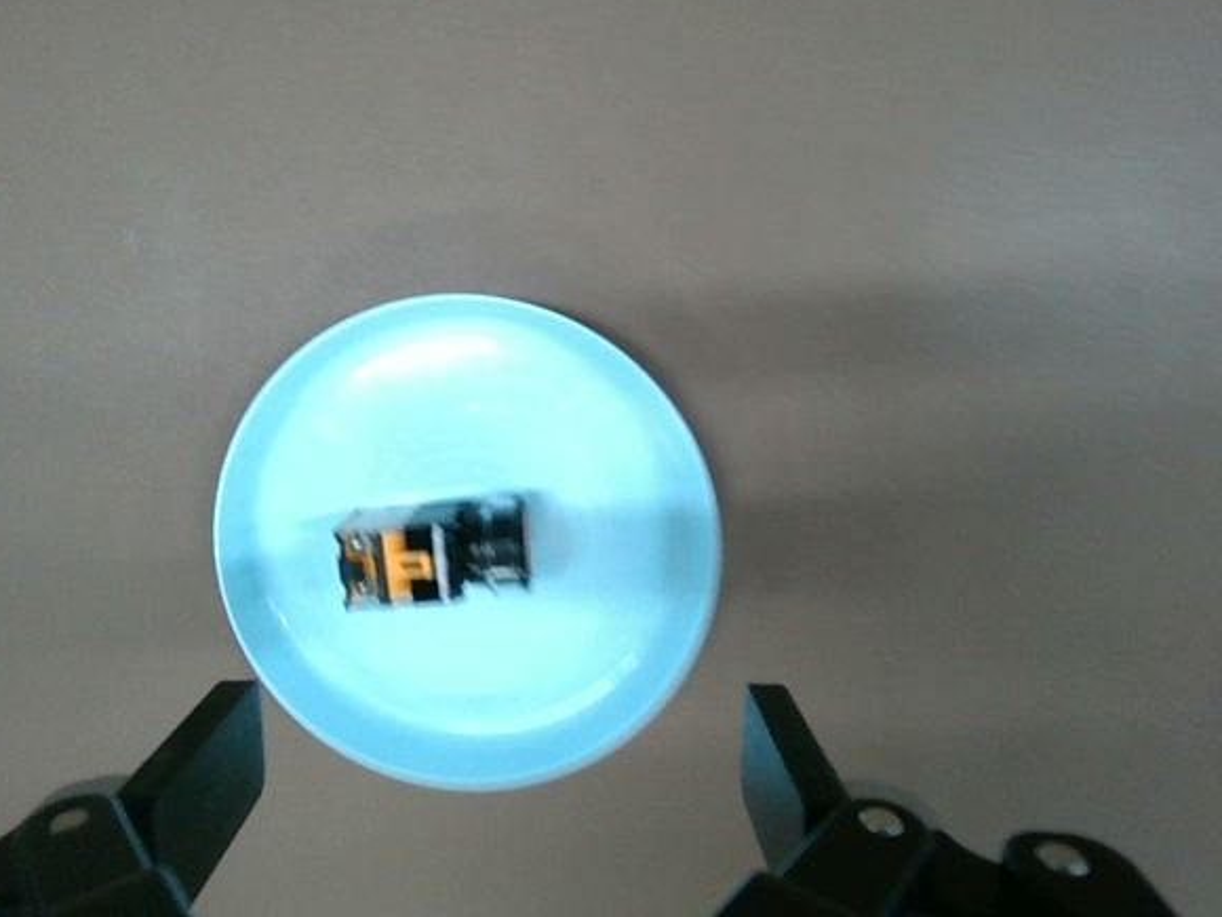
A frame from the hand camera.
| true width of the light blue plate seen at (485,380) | 0.187 metres |
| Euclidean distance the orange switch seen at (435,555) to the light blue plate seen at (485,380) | 0.066 metres |
